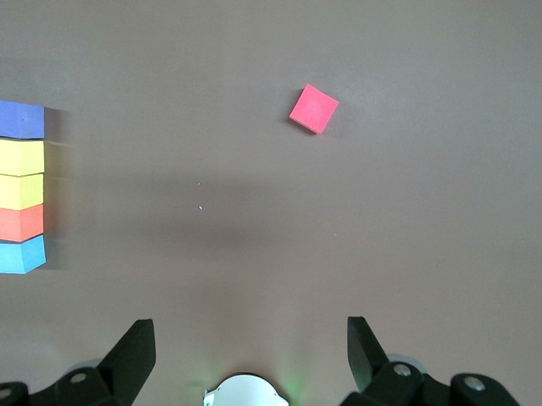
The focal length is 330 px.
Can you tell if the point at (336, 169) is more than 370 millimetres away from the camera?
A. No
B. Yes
B
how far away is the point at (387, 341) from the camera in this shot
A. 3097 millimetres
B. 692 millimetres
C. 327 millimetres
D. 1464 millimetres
B
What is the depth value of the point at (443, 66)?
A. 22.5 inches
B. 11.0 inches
A
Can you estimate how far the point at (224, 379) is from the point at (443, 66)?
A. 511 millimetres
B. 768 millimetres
B
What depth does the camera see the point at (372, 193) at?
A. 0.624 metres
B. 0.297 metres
A
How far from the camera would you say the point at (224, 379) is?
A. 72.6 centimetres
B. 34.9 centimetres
A
